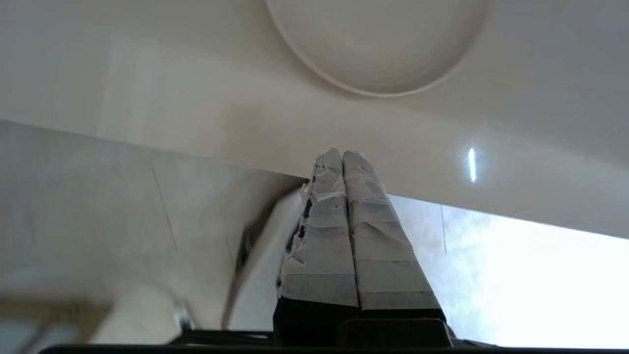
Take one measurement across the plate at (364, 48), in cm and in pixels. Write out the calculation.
True size ≈ 16.1 cm
Opposite edges: (290, 48), (469, 48)
Apparent size = 469 - 290 = 179 px
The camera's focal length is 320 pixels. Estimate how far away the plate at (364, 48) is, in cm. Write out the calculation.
Depth = focal length * true size / apparent size = 320 * 16.1 / 179 = 28.8 cm
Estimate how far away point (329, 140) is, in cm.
29.7
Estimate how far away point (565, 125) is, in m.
0.35
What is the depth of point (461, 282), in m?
1.17
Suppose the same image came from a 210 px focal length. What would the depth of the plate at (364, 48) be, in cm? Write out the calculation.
Depth = focal length * true size / apparent size = 210 * 16.1 / 179 = 18.9 cm
